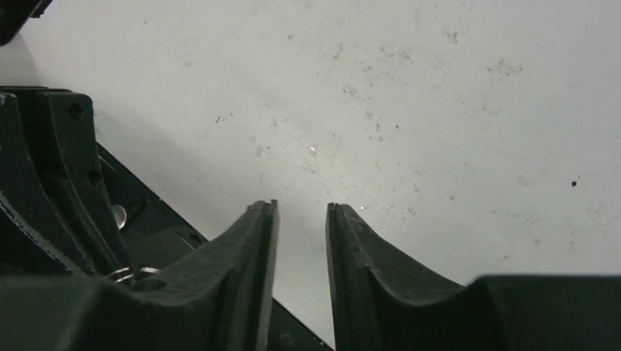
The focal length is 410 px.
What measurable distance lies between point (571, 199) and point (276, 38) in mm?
365

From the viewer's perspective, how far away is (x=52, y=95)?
0.570 ft

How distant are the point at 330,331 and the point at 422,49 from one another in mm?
321

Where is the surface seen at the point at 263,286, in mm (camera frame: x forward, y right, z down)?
(118, -14, 32)

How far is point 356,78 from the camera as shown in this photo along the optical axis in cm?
45.7

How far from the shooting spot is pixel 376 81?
1.493 feet

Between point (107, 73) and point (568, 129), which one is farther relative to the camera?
point (107, 73)

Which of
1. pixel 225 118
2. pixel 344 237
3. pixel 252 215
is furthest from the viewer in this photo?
pixel 225 118

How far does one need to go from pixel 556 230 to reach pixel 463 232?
9.1cm

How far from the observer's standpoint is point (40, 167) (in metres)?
0.179

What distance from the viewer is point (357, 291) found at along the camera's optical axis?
2.97 inches

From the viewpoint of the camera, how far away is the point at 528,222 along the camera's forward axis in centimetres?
40.9

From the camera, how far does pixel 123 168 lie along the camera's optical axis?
18.03 inches

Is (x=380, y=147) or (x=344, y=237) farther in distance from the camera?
(x=380, y=147)

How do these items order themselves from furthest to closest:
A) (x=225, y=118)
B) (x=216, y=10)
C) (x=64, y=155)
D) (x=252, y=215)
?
(x=216, y=10)
(x=225, y=118)
(x=64, y=155)
(x=252, y=215)

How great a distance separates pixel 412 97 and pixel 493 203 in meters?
0.140

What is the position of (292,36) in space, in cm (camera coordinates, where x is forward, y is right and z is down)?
(47.6, -2.2, -16.5)

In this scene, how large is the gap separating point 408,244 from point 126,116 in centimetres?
35.0

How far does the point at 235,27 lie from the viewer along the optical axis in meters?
0.485

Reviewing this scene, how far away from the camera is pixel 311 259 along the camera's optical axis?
1.377 feet

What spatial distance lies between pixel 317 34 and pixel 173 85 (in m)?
0.181

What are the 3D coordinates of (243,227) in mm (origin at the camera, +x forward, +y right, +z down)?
(114, -19, 14)

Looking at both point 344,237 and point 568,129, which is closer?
point 344,237
